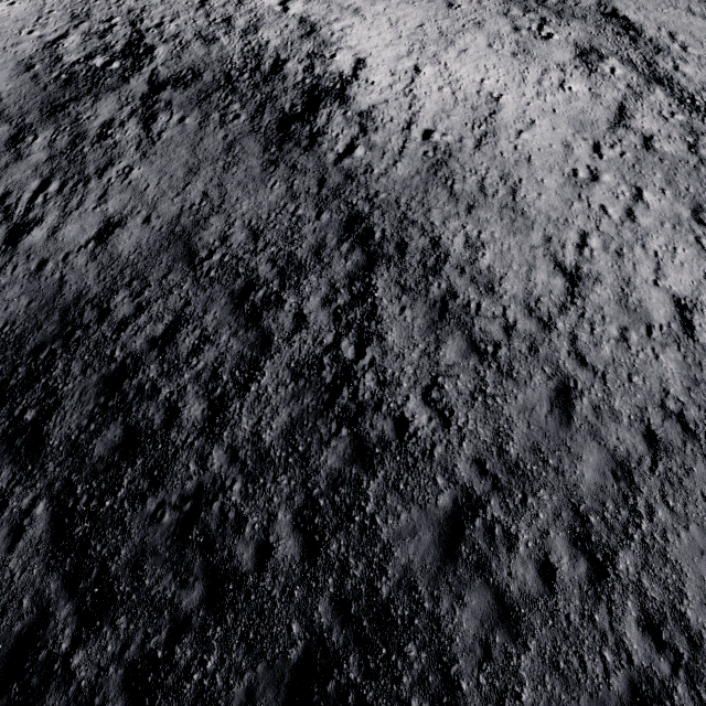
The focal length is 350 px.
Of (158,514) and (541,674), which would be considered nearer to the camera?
(541,674)

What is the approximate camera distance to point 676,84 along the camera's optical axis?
17922 millimetres

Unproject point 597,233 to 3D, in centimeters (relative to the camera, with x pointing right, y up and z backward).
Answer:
(813, 398, -1174)

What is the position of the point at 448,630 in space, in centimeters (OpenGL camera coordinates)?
(184, -534, -680)

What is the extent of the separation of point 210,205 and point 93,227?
154 inches

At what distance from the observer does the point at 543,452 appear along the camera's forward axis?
8250mm

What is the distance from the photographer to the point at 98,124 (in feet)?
46.3

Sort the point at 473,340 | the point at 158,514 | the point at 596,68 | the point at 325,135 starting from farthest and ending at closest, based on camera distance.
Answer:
the point at 596,68
the point at 325,135
the point at 473,340
the point at 158,514

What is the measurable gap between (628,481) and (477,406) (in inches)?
140

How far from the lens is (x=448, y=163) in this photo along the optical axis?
1331 cm

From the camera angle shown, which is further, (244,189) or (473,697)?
(244,189)

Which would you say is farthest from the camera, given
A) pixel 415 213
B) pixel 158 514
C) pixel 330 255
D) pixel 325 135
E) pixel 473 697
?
pixel 325 135

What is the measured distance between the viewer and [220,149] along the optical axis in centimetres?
1354

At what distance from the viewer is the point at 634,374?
9.16 meters

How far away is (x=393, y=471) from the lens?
816 centimetres

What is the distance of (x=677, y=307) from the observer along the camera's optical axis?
1030cm

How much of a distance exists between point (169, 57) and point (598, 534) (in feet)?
78.9

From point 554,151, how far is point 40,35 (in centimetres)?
2436

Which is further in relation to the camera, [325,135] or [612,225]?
[325,135]

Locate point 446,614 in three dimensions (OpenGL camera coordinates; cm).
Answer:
(182, -513, -691)

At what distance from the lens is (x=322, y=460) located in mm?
8367

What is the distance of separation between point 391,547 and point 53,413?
30.2ft

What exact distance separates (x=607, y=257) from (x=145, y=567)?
1515 centimetres
